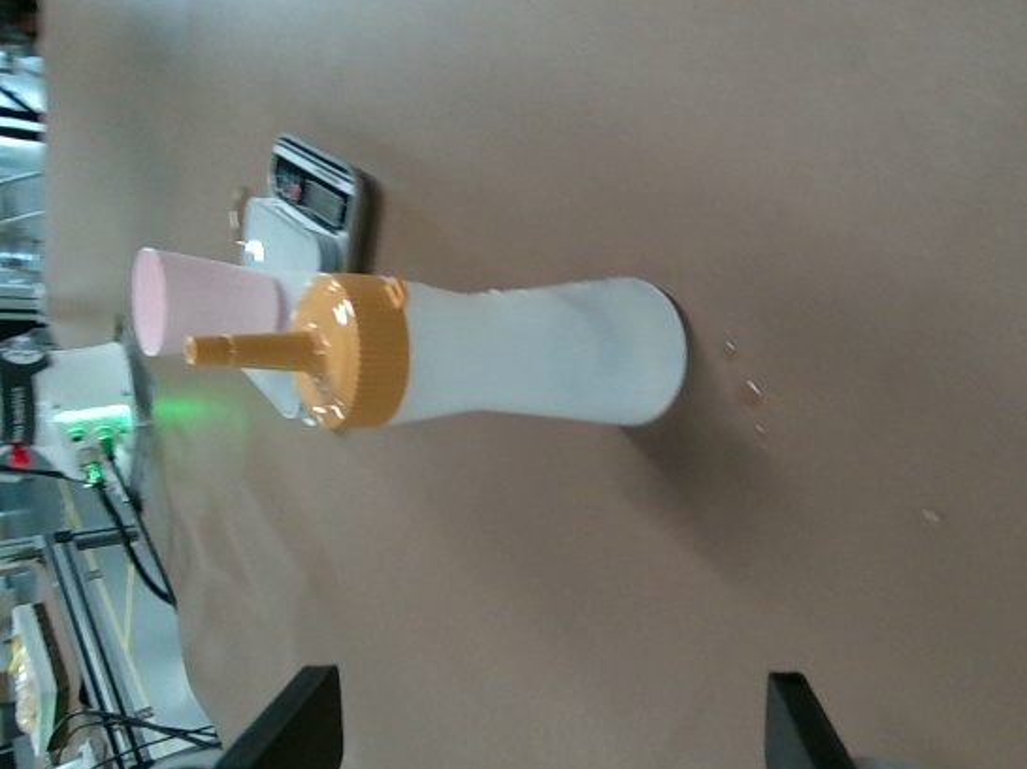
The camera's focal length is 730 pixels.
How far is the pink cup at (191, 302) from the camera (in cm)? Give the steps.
Real size ≈ 10.6 cm
Edge pixels: (132, 302), (283, 302)
Apparent size = 283 − 132 = 151 px
Depth = focal length × real size / apparent size = 730 × 10.6 / 151 = 51.2 cm
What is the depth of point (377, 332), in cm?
23.4
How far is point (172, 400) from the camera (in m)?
0.898
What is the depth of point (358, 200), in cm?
50.6
